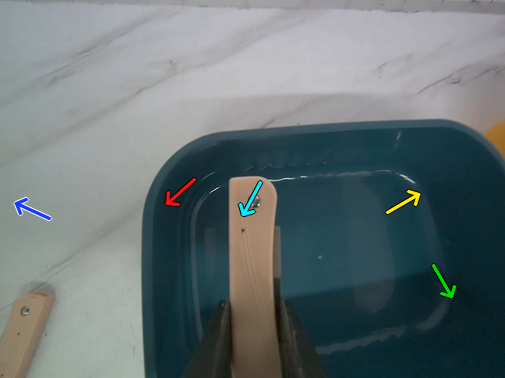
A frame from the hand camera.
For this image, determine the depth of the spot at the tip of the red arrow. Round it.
13 cm.
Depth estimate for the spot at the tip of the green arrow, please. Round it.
18 cm.
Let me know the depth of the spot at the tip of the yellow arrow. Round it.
20 cm.
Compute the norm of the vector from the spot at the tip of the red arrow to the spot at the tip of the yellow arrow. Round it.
22 cm.
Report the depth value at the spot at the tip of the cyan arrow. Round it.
9 cm.
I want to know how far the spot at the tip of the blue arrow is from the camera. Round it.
17 cm.
